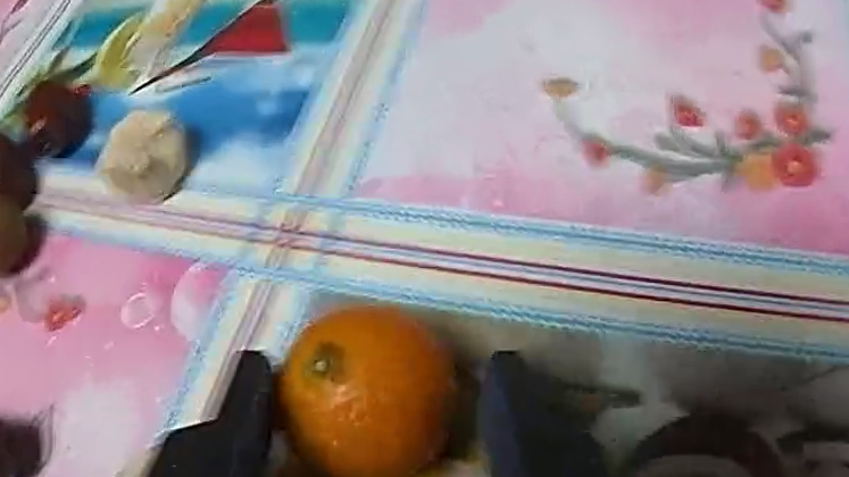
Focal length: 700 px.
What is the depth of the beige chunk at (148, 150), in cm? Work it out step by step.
Real span ≈ 2.5 cm
Endpoints: (126, 196), (167, 113)
Span in pixels = √((167 - 126)² + (196 - 113)²) = 93 px
Depth = focal length · real span / span in pixels = 700 · 2.5 / 93 = 18.8 cm
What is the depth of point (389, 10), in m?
0.202
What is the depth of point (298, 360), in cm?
11.5
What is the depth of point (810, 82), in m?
0.150
